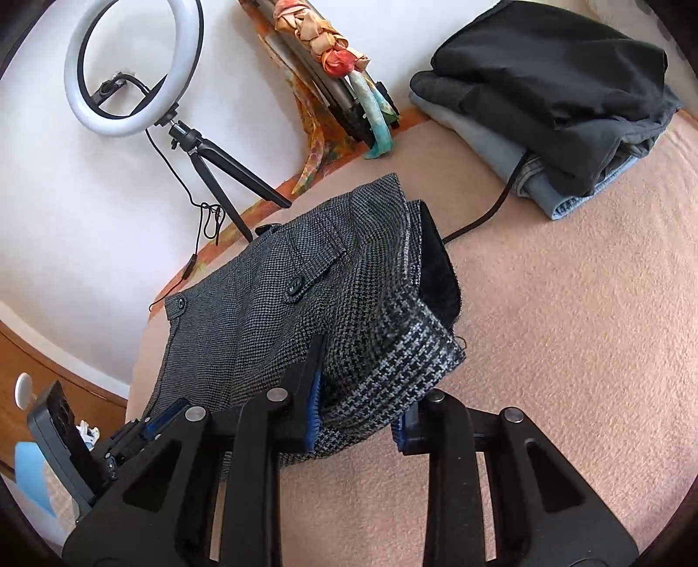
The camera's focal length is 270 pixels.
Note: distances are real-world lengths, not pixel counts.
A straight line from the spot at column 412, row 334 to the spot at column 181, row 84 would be 35.3 cm long.
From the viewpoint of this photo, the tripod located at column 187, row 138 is 27.2 cm away.
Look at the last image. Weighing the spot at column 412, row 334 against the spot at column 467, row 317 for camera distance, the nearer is the spot at column 412, row 334.
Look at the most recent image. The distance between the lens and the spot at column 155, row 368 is 38.4 cm.
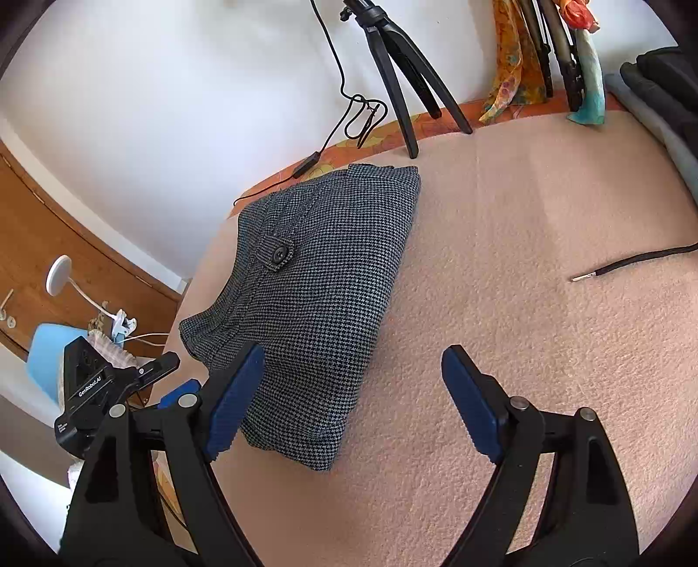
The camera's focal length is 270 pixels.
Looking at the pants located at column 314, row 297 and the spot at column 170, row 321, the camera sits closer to the pants located at column 314, row 297.
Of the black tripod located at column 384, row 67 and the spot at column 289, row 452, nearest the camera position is the spot at column 289, row 452.
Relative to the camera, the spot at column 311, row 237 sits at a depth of 22.0 cm.
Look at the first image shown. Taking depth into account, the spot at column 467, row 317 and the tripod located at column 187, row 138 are 37.1 cm apart.
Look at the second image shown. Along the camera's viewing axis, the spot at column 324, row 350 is 16.9 cm out.
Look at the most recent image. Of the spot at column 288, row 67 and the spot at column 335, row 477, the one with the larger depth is the spot at column 288, row 67.
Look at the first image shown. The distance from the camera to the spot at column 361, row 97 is 26.2 cm.
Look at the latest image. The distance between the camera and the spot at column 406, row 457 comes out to 14.2 cm.
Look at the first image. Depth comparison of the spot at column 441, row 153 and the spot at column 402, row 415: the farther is the spot at column 441, row 153.
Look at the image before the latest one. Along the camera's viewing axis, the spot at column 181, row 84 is 21.1 cm out.
